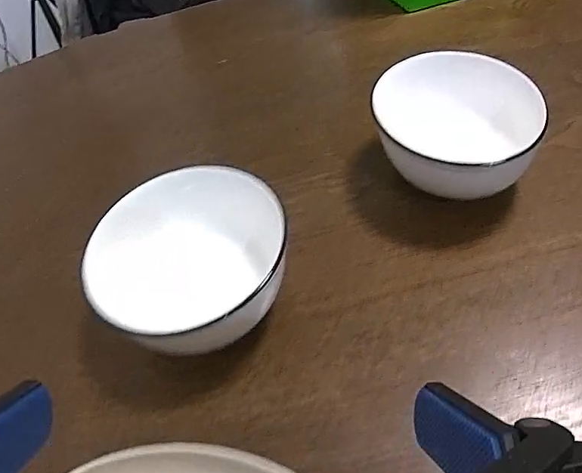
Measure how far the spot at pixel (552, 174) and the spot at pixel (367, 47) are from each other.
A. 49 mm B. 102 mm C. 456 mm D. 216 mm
D
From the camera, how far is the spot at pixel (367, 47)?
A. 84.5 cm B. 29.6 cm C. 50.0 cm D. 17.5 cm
C
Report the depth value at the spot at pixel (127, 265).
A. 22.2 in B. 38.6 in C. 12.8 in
C
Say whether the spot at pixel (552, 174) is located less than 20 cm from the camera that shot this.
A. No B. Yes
A
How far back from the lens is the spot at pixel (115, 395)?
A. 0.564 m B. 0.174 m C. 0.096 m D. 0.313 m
D
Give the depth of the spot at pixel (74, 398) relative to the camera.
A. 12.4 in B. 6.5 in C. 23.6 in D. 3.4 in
A
